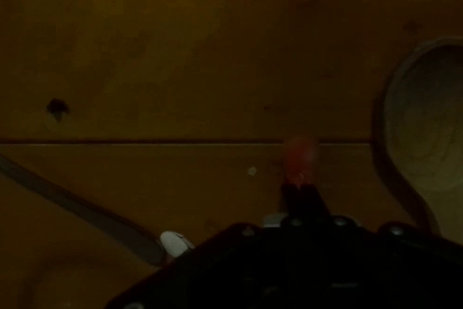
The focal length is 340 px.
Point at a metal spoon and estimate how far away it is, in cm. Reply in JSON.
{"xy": [122, 229], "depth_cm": 18.2}
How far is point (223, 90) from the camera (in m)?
0.16
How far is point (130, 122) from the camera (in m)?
0.16
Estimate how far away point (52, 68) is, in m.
0.15
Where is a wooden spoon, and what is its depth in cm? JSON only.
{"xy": [441, 99], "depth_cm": 16.1}
